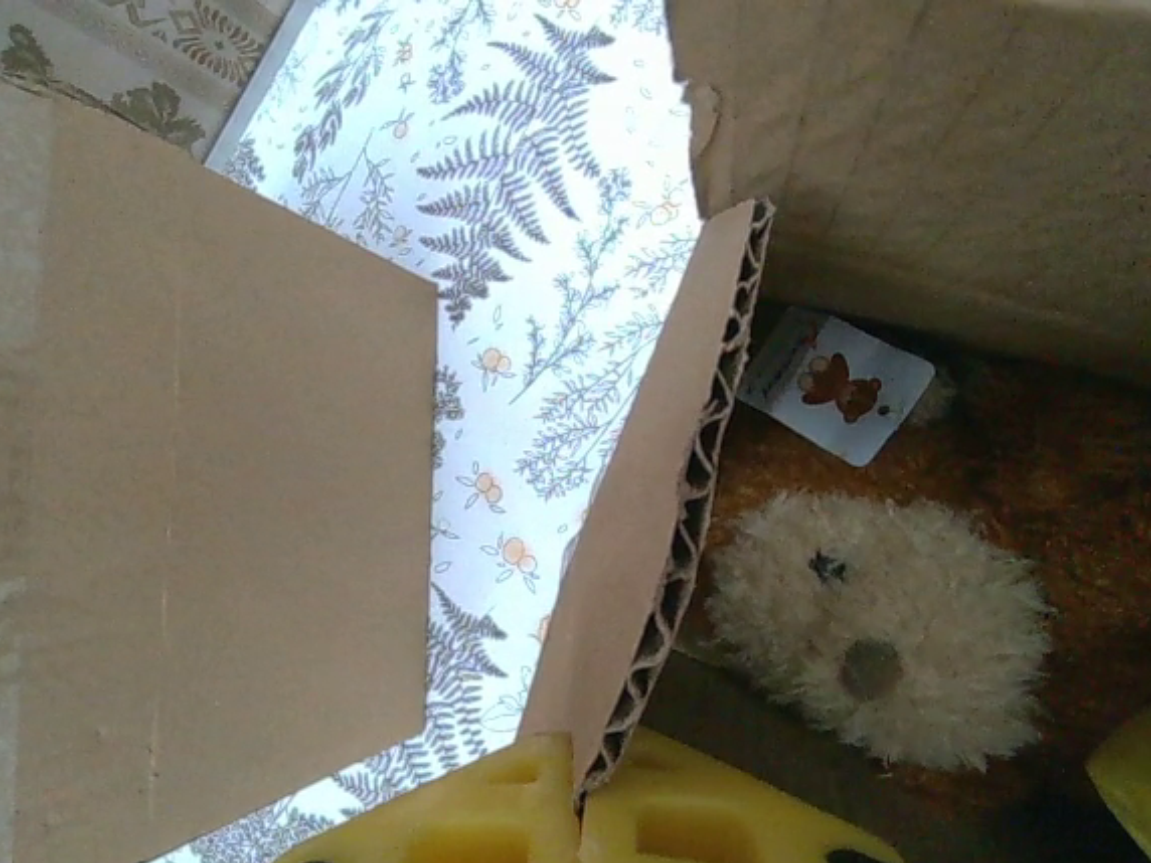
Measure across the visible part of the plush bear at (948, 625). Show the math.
Actual size ≈ 10.8 cm
Edges: (914, 789), (1005, 360)
Size in the image = √((1005 − 914)² + (789 − 360)²) = 439 px
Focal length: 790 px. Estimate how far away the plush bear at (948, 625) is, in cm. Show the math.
Distance = focal length × actual size ÷ size in the image = 790 × 10.8 ÷ 439 = 19.4 cm
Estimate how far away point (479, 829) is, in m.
0.071
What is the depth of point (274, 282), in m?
0.296
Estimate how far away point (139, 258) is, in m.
0.241
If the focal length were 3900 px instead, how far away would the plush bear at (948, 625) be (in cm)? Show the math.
Distance = focal length × actual size ÷ size in the image = 3900 × 10.8 ÷ 439 = 95.9 cm
